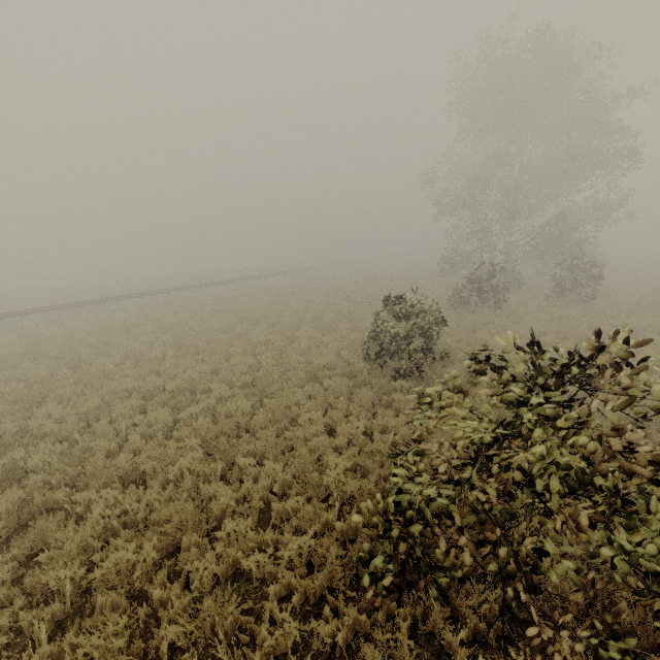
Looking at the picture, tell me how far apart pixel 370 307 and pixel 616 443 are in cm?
1751

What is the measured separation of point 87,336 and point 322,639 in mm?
18485

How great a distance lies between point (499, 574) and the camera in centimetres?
445

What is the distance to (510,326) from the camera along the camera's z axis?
15773mm

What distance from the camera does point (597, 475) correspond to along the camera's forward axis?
3281 mm

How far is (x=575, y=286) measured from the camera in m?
20.0

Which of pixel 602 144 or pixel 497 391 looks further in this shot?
pixel 602 144

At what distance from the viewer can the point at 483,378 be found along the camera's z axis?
3.48m

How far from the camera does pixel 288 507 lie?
228 inches

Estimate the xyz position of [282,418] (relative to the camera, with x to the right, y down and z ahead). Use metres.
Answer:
(-1.25, 2.30, 8.60)

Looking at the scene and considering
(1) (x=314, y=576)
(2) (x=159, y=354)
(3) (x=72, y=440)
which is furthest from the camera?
(2) (x=159, y=354)

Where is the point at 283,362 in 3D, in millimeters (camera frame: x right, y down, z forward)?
(-1778, 1231, 12508)

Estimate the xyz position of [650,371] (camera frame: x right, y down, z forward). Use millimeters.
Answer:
(10537, 1374, 10859)

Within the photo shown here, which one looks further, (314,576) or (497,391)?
(314,576)

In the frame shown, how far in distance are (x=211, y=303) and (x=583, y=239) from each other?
1108 inches

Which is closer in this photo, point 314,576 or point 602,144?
point 314,576

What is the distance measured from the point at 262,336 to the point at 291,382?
562 cm

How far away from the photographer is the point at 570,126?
1000 inches

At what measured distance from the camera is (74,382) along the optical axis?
1202cm

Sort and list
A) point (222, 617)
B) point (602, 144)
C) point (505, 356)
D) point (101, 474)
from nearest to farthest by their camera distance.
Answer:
point (222, 617) → point (101, 474) → point (505, 356) → point (602, 144)

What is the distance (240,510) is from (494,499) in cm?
414
